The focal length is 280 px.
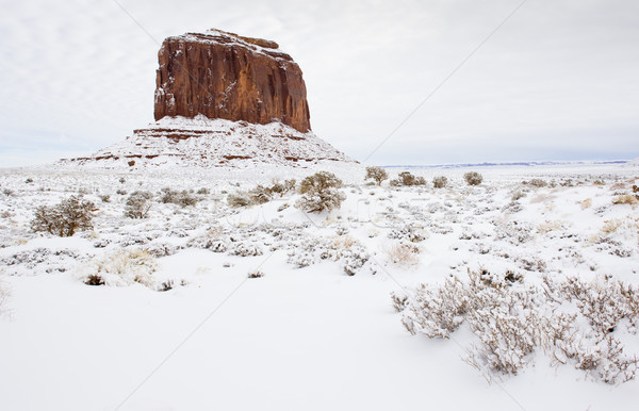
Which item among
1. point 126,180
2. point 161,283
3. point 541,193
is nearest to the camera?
point 161,283

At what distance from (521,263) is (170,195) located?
17338 mm

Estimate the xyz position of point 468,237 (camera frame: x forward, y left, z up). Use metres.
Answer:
(7.34, -3.85, -0.84)

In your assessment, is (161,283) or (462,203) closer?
(161,283)

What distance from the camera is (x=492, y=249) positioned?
6035mm

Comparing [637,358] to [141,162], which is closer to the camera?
[637,358]

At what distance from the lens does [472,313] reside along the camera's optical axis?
9.49 ft

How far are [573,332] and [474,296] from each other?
3.02 feet

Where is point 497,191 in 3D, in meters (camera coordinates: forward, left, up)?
(12.98, -8.16, 0.66)

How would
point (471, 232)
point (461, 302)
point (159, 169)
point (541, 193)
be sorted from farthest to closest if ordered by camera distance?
point (159, 169) > point (541, 193) > point (471, 232) > point (461, 302)

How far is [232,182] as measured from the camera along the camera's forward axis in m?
30.7

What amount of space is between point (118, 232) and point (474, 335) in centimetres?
1045

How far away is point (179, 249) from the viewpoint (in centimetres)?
784

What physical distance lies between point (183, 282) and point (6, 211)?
12.6 m

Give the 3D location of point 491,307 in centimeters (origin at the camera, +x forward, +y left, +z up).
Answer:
(297, -180, -106)

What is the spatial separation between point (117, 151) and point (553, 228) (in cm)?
6836

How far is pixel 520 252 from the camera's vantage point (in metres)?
5.61

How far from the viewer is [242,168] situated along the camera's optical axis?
5266 cm

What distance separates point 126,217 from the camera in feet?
40.9

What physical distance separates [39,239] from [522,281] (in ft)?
34.5

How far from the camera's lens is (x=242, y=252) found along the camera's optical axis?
7285 millimetres

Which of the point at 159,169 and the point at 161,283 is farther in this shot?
the point at 159,169

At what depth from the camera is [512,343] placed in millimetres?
2385
